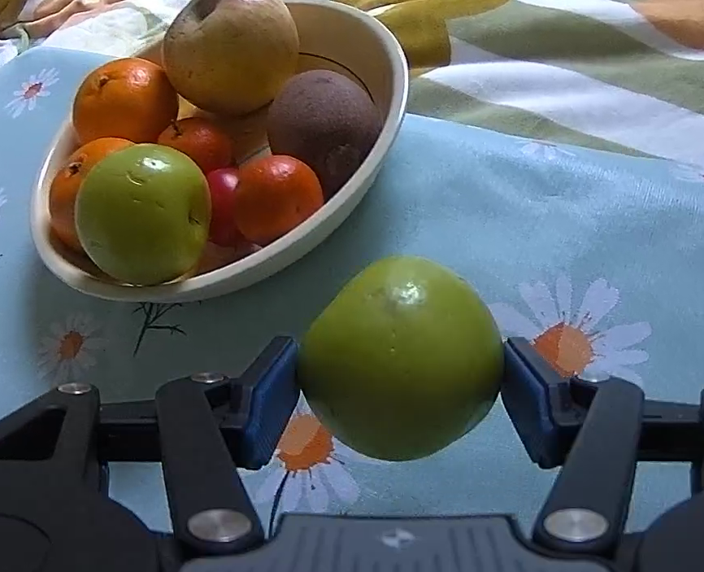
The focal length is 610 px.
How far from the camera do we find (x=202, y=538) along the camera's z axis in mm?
61

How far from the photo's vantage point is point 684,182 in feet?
0.76

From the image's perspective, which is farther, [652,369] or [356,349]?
[652,369]

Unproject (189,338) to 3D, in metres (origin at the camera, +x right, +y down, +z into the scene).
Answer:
(-0.069, 0.023, 0.250)

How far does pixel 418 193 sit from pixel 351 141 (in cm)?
3.9

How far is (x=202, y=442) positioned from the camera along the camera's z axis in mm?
82

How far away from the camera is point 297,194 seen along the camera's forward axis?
226 mm

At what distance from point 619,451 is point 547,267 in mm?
159

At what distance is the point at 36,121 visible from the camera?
0.39 metres

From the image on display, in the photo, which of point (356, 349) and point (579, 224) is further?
point (579, 224)

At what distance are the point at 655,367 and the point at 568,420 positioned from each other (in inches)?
4.67

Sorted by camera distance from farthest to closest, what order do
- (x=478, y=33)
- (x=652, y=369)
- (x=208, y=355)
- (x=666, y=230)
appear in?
(x=478, y=33) → (x=208, y=355) → (x=666, y=230) → (x=652, y=369)

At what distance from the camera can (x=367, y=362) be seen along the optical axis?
12.3 centimetres

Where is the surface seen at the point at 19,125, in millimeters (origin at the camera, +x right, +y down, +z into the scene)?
(-251, -111, 393)

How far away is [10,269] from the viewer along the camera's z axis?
1.004 ft

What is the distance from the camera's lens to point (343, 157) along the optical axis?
0.24m

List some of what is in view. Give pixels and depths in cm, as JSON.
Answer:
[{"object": "cream bowl", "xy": [380, 63], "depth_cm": 27.2}, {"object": "green apple", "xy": [143, 214], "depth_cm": 20.5}]

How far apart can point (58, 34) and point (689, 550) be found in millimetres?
1007
